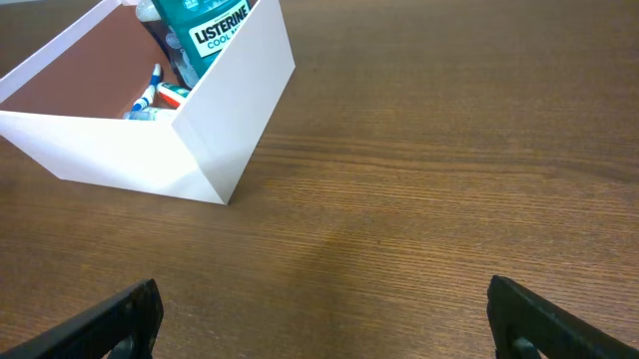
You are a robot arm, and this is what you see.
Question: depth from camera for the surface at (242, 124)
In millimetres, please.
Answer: Around 270 mm.

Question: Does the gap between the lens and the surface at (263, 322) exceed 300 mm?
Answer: nope

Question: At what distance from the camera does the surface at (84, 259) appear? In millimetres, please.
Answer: 256 mm.

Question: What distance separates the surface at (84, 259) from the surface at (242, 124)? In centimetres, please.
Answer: I get 16.6 cm.

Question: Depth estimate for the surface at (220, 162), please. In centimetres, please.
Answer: It's 24.6 cm away.

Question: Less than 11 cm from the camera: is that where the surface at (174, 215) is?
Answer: nope

